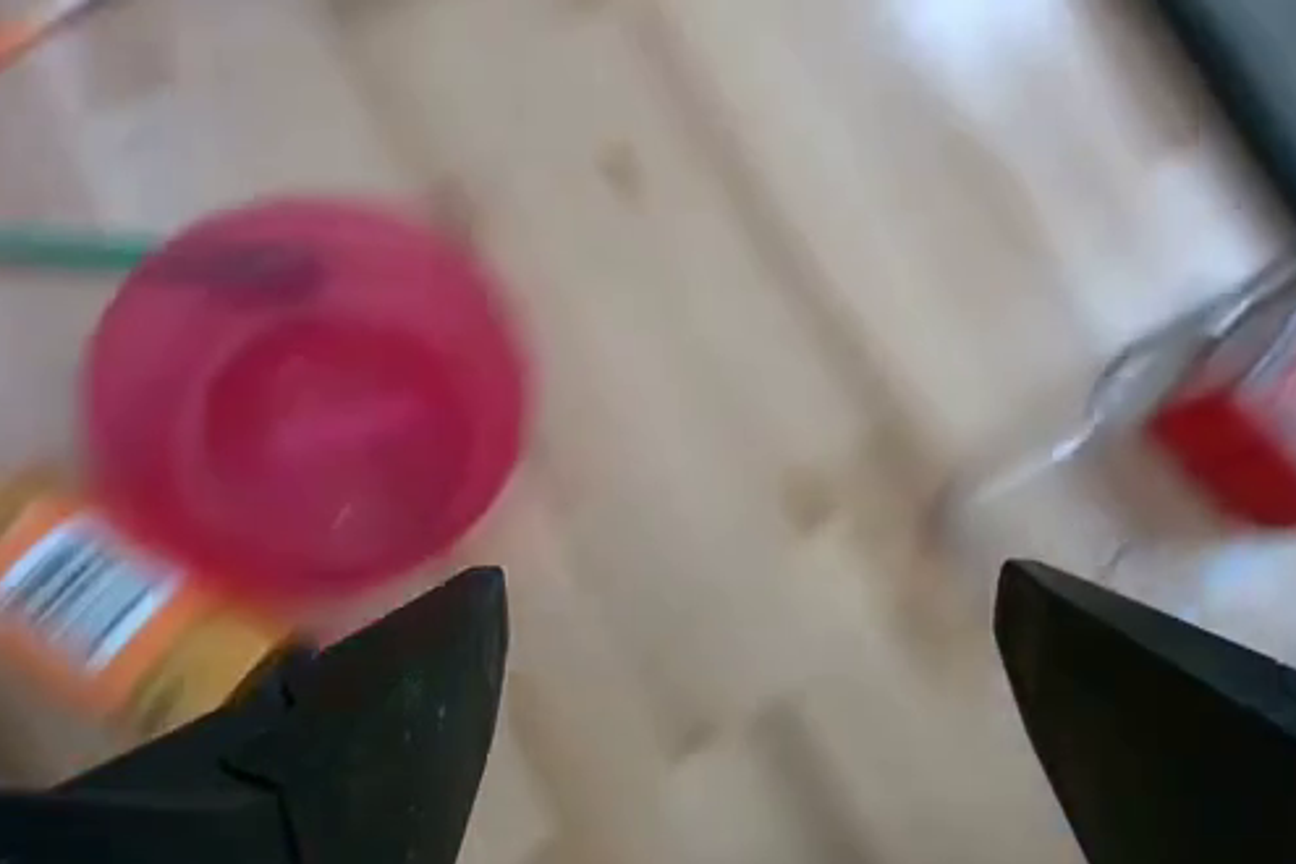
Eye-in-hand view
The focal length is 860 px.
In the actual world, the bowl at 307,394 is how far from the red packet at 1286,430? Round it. 34 cm
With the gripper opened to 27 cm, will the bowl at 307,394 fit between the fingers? yep
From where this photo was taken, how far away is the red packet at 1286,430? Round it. 30 cm
